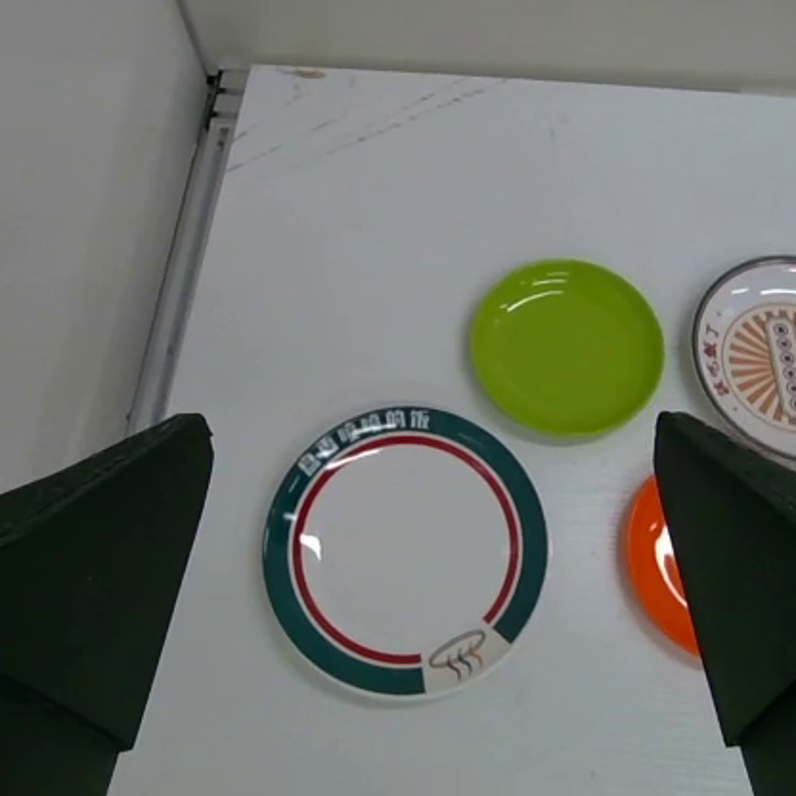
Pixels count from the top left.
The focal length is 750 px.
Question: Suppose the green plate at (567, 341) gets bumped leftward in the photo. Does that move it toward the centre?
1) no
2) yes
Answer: 2

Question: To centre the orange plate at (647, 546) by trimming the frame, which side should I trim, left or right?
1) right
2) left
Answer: 2

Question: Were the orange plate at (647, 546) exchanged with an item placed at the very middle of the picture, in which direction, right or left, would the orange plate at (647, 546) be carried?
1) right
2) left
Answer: 2

